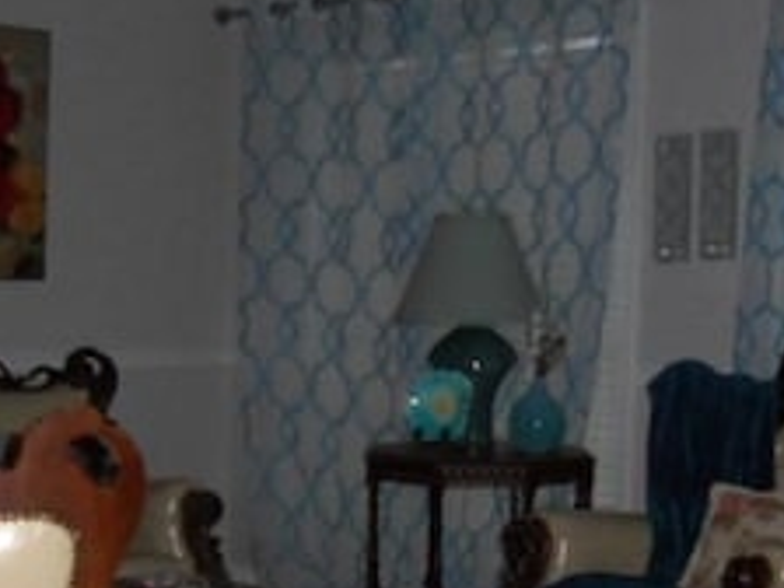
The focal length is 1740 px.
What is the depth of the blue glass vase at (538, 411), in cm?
559.8
